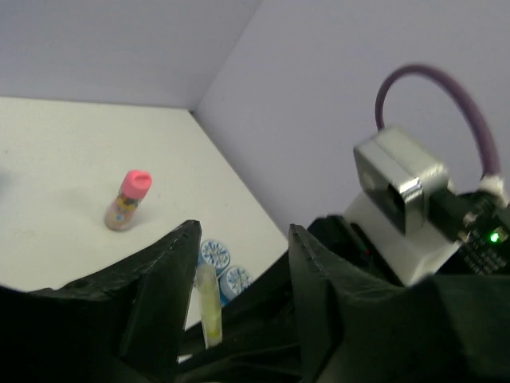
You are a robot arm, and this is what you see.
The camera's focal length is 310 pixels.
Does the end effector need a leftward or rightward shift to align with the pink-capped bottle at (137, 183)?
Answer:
Left, that's it.
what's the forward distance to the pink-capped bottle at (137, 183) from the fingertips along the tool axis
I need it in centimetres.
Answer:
Around 24.4 centimetres forward.
